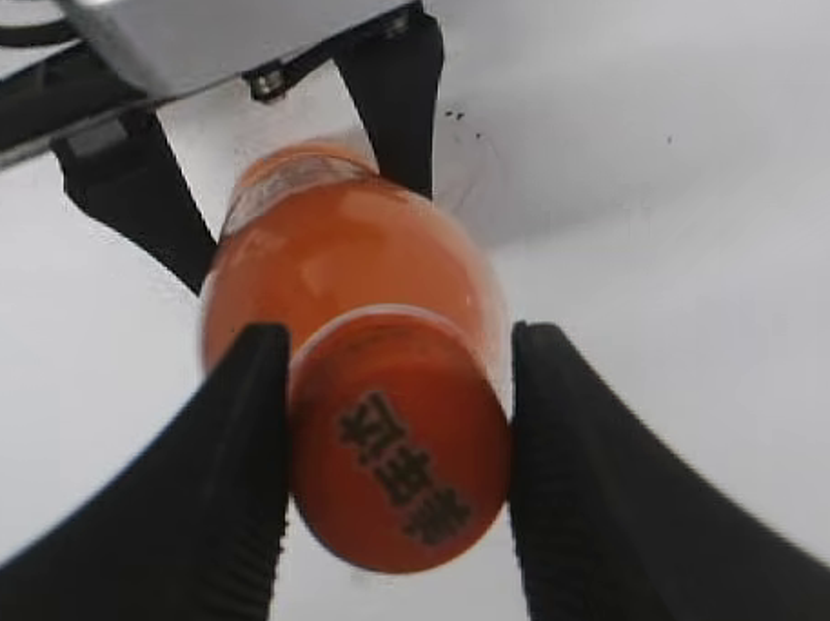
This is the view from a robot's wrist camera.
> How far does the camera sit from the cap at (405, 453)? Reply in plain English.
The distance from the camera to the cap at (405, 453) is 10.8 cm.
